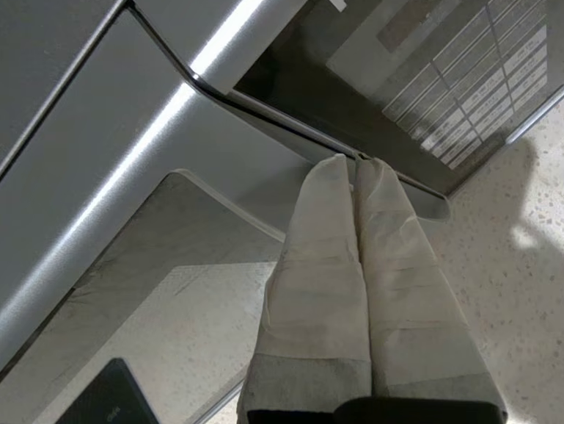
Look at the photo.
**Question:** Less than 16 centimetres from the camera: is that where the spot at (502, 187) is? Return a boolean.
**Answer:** false

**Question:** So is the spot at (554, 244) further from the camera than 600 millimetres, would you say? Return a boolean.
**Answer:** false

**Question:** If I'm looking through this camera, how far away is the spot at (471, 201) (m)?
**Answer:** Maybe 0.314 metres.

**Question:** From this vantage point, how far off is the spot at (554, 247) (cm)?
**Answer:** Looks like 28.6 centimetres.

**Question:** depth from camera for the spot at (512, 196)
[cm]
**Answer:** Around 30.0 centimetres.

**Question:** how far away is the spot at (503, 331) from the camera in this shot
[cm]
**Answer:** Maybe 30.1 centimetres.

